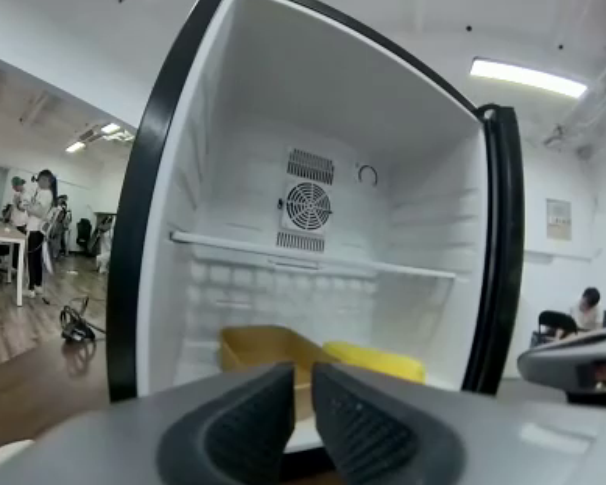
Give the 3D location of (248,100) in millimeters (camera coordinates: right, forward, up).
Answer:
(-84, 328, 220)

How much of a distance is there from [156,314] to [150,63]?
3.669 metres

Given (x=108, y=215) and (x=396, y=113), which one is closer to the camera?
(x=396, y=113)

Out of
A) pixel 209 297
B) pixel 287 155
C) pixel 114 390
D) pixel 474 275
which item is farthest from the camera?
pixel 287 155

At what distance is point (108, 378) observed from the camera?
123 millimetres

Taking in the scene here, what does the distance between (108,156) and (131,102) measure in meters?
2.814

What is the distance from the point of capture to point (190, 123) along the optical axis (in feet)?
0.542

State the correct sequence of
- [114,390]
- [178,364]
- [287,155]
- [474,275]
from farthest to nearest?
[287,155] → [474,275] → [178,364] → [114,390]

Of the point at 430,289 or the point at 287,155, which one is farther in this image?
the point at 287,155

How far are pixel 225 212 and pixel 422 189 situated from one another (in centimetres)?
34.7

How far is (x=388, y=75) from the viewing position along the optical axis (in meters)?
0.252

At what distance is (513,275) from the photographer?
0.259 metres

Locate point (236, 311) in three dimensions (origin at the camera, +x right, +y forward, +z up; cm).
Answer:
(-10.9, 36.6, -11.2)

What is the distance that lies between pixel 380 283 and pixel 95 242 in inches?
228.05

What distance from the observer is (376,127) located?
0.366 meters

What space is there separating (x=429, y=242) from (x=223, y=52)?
15.49 inches

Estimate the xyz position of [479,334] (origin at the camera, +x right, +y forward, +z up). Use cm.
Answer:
(25.1, 27.6, -13.0)

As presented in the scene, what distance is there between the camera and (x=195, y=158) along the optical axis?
21.7cm

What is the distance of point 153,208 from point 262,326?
0.267m

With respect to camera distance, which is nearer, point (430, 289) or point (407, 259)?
point (430, 289)

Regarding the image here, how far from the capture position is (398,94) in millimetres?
281

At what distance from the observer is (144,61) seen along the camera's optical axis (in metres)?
2.179

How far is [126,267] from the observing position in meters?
0.132
